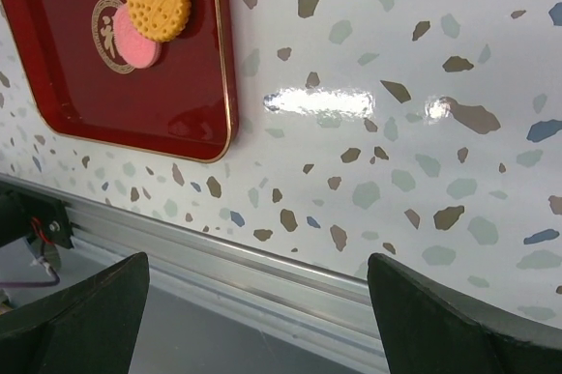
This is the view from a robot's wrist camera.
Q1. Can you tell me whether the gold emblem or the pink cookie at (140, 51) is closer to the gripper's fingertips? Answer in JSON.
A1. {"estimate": "pink cookie"}

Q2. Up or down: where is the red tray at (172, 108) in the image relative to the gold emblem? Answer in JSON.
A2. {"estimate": "down"}

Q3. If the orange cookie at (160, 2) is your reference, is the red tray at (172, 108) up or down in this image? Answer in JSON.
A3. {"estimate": "down"}

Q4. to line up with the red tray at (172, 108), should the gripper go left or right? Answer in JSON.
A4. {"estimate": "left"}

